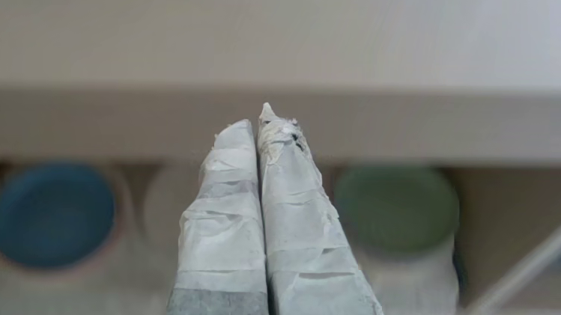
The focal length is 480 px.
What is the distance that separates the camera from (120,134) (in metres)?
0.39

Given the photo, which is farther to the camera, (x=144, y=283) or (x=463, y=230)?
(x=463, y=230)

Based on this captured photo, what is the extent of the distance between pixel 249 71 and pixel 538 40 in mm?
264

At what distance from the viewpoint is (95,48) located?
0.37 m

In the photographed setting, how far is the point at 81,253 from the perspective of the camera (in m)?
0.70

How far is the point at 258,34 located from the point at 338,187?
45.8 cm

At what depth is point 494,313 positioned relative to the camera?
0.84 metres

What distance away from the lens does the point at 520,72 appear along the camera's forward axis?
41.9 centimetres

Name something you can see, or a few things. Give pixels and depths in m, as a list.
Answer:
- green plate (397, 208): 0.830 m
- blue plate (49, 215): 0.728 m

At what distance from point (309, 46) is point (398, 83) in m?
0.08

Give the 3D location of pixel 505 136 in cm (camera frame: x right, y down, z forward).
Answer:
(19.8, -1.9, 45.5)

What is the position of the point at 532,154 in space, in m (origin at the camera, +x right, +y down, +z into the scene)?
(0.235, -0.003, 0.487)

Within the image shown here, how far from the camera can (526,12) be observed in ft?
1.58

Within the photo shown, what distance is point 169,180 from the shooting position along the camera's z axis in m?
0.82

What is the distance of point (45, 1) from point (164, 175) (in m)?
0.45

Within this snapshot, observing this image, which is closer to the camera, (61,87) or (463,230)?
(61,87)

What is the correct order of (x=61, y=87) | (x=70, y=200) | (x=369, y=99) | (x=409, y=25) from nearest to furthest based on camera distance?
(x=61, y=87) → (x=369, y=99) → (x=409, y=25) → (x=70, y=200)

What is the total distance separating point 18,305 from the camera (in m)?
0.67
